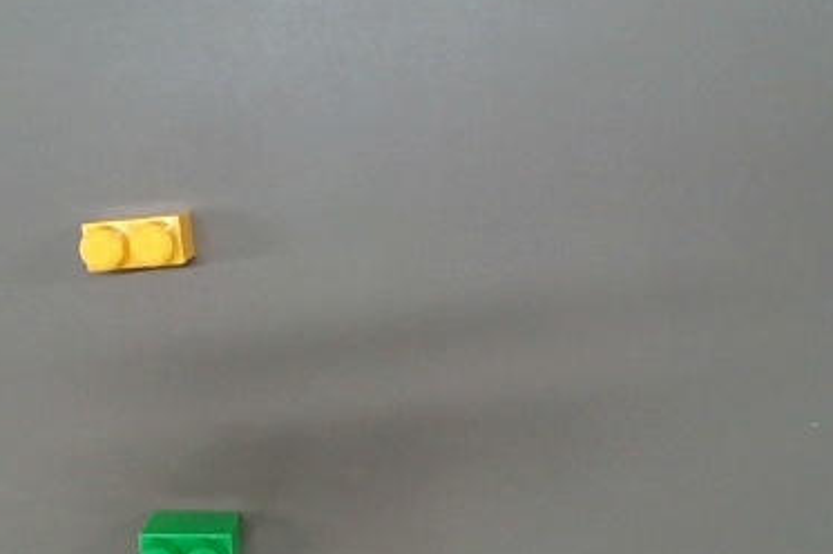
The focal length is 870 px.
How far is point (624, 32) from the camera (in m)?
0.548
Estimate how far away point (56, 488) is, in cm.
61.3
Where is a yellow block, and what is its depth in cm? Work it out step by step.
Location: (155, 242)
Endpoints: (79, 248), (192, 238)
Apparent size = sqrt((192 - 79)**2 + (248 - 238)**2) = 113 px
Physical size ~ 7.0 cm
Distance = focal length * physical size / apparent size = 870 * 7.0 / 113 = 53.9 cm
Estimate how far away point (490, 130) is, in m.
0.561
